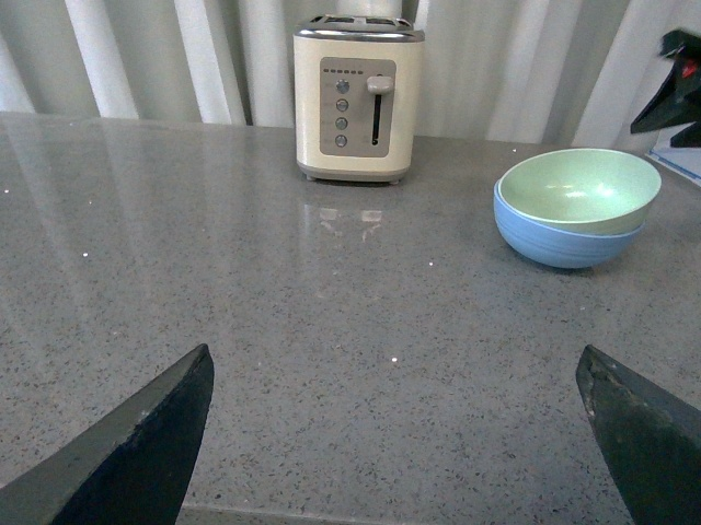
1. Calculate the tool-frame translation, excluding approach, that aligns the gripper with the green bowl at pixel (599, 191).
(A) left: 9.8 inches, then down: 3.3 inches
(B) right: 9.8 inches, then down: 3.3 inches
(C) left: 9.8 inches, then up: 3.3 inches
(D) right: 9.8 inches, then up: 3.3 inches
B
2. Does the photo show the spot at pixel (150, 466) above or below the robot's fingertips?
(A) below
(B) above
A
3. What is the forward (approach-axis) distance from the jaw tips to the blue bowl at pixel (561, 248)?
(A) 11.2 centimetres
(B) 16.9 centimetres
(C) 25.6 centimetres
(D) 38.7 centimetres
C
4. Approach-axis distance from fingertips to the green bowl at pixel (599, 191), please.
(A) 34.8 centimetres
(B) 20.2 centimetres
A
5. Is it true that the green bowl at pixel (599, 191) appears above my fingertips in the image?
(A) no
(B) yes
B
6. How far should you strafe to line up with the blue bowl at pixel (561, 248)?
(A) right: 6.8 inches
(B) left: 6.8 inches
A
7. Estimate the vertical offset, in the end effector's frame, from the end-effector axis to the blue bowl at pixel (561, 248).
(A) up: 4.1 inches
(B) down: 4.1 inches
B
